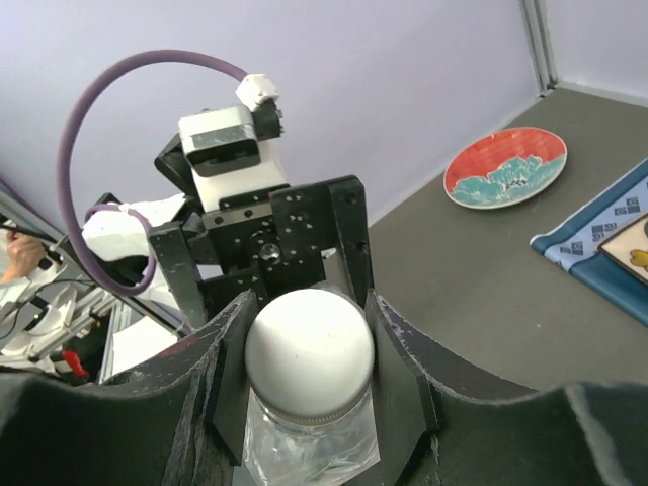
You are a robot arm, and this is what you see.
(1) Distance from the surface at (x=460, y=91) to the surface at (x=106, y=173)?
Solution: Roughly 28.8 inches
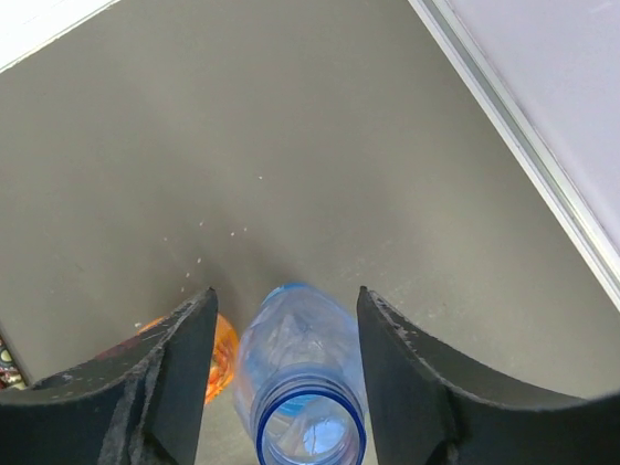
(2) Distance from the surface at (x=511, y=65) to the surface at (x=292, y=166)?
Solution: Roughly 7.3 inches
